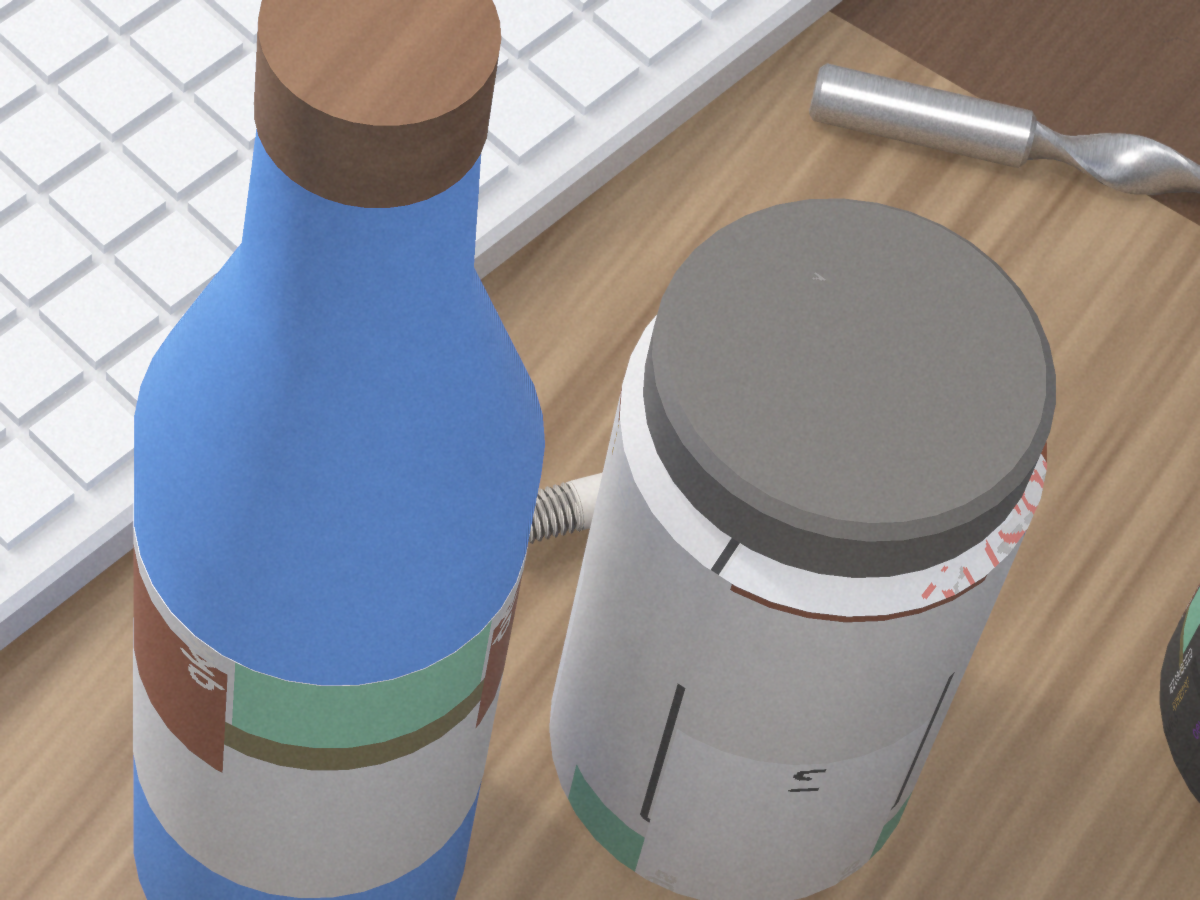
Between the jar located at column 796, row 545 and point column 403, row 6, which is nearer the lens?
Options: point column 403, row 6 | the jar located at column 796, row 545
point column 403, row 6
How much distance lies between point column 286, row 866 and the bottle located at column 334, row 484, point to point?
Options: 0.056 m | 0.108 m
0.108 m
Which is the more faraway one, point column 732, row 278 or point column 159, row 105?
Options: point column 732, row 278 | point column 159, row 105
point column 159, row 105
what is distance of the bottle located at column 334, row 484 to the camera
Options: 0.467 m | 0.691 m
0.467 m
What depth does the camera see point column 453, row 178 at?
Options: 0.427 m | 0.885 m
0.427 m
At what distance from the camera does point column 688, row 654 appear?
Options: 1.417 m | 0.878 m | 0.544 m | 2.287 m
0.544 m
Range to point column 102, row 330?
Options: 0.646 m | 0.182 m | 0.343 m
0.646 m
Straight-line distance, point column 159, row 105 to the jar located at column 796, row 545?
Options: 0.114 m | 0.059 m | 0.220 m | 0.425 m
0.220 m
